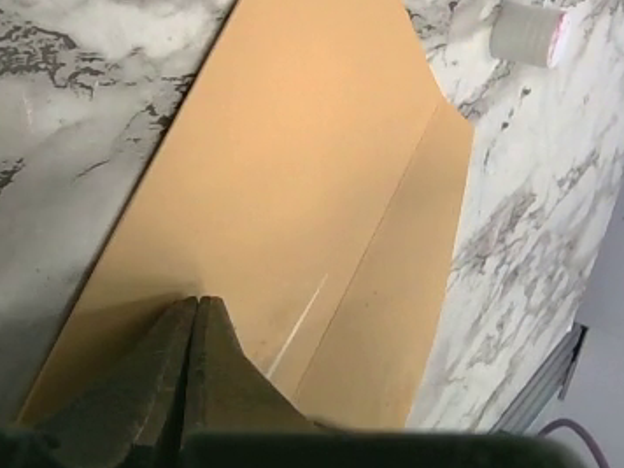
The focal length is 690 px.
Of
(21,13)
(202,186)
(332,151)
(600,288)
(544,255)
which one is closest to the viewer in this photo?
(21,13)

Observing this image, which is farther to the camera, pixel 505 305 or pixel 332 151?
pixel 505 305

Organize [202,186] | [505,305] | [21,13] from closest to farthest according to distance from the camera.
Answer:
[21,13]
[202,186]
[505,305]

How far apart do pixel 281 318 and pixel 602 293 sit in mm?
613

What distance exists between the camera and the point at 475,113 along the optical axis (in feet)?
0.87

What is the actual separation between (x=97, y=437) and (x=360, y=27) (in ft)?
0.42

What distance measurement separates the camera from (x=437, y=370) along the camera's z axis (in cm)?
35.4

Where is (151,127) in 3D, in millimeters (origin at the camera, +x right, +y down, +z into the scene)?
(-29, -20, 123)

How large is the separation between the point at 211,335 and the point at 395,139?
0.372 ft

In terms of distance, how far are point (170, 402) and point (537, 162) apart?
0.32m

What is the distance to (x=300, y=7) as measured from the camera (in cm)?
14.8

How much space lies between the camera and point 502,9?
9.84 inches

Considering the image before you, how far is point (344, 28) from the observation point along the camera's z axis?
6.54 inches

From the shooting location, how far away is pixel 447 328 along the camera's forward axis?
0.34m

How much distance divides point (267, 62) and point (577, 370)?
70.8cm

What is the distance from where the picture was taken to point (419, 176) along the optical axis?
23.9cm

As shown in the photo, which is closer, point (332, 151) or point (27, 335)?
point (27, 335)

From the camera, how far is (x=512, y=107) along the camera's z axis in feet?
0.99

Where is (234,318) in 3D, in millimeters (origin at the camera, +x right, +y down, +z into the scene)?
(-20, 21, 169)

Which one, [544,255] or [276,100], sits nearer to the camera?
[276,100]

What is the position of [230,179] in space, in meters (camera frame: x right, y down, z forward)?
(-0.018, -0.012, 0.147)

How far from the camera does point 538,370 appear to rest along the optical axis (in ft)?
2.14

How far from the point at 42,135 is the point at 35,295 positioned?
0.03 metres
